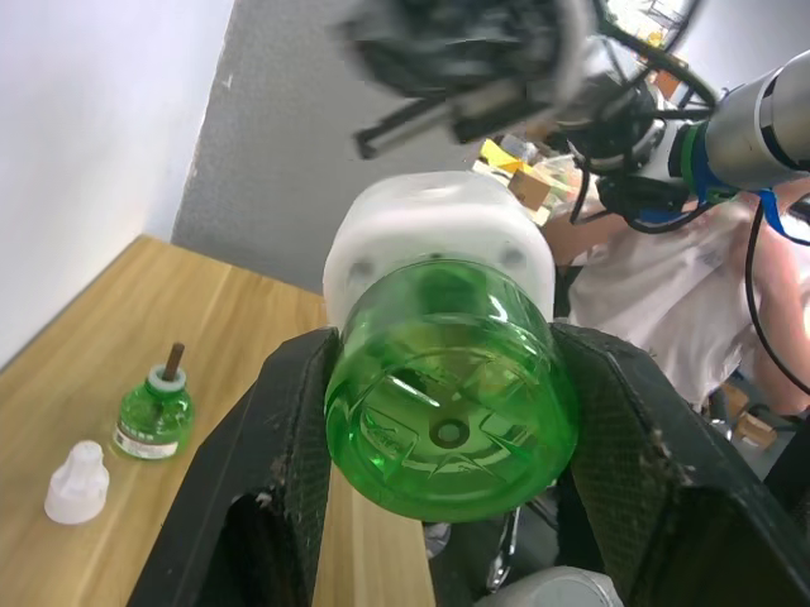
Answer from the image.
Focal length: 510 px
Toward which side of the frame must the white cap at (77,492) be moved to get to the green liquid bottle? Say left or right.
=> right
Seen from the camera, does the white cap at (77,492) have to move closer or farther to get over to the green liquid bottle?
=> closer
